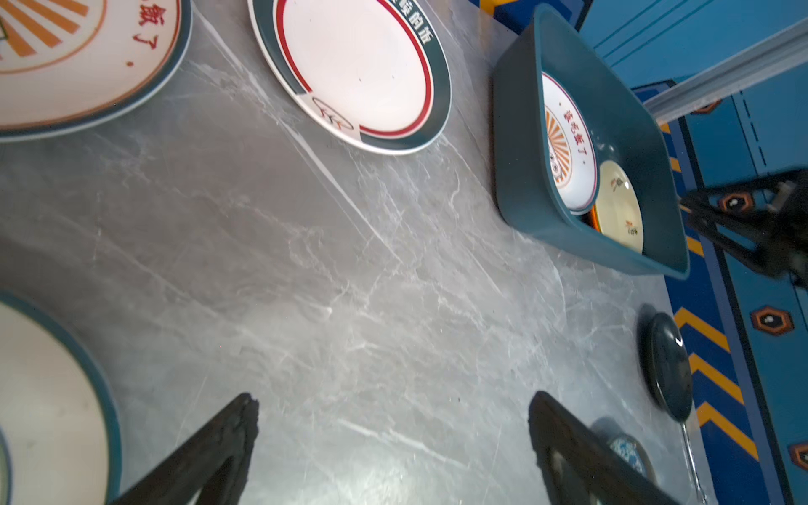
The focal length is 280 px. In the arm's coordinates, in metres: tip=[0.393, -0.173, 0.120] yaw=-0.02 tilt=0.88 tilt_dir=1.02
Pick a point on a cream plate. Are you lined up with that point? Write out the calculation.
Cream plate: at (354, 57)
Where the gripper would land if lowered vertically: (304, 373)
Error right in the picture ≈ 0.023 m
Error up in the picture ≈ 0.239 m
Picture right, in the arm's axes = (cos(yaw), sin(yaw)) = (cos(-0.02), sin(-0.02)) = (1.000, -0.020)
Picture up, in the arm's axes = (-sin(yaw), cos(yaw)) = (0.020, 1.000)
Move = error right × picture right + error up × picture up = 0.023 × (1.000, -0.020) + 0.239 × (0.020, 1.000) = (0.028, 0.239) m
Target = tip + move = (0.393, -0.173) + (0.028, 0.239) = (0.421, 0.066) m
Distance to move = √(0.028² + 0.239²) = 0.241 m
Lined up (within 0.02 m)? 0.241 ≥ 0.02, so no
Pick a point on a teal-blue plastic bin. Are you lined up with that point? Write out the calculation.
Teal-blue plastic bin: at (551, 48)
Where the gripper would land if lowered vertically: (304, 373)
Error right in the picture ≈ 0.260 m
Error up in the picture ≈ 0.337 m
Picture right, in the arm's axes = (cos(yaw), sin(yaw)) = (cos(-0.02), sin(-0.02)) = (1.000, -0.020)
Picture up, in the arm's axes = (-sin(yaw), cos(yaw)) = (0.020, 1.000)
Move = error right × picture right + error up × picture up = 0.260 × (1.000, -0.020) + 0.337 × (0.020, 1.000) = (0.267, 0.332) m
Target = tip + move = (0.393, -0.173) + (0.267, 0.332) = (0.660, 0.159) m
Distance to move = √(0.267² + 0.332²) = 0.426 m
Lined up (within 0.02 m)? 0.426 ≥ 0.02, so no
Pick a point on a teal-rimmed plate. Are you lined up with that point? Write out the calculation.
Teal-rimmed plate: at (88, 55)
Where the gripper would land if lowered vertically: (304, 373)
Error right in the picture ≈ -0.127 m
Error up in the picture ≈ 0.156 m
Picture right, in the arm's axes = (cos(yaw), sin(yaw)) = (cos(-0.02), sin(-0.02)) = (1.000, -0.020)
Picture up, in the arm's axes = (-sin(yaw), cos(yaw)) = (0.020, 1.000)
Move = error right × picture right + error up × picture up = -0.127 × (1.000, -0.020) + 0.156 × (0.020, 1.000) = (-0.124, 0.159) m
Target = tip + move = (0.393, -0.173) + (-0.124, 0.159) = (0.269, -0.014) m
Distance to move = √((-0.124)² + 0.159²) = 0.202 m
Lined up (within 0.02 m)? 0.202 ≥ 0.02, so no
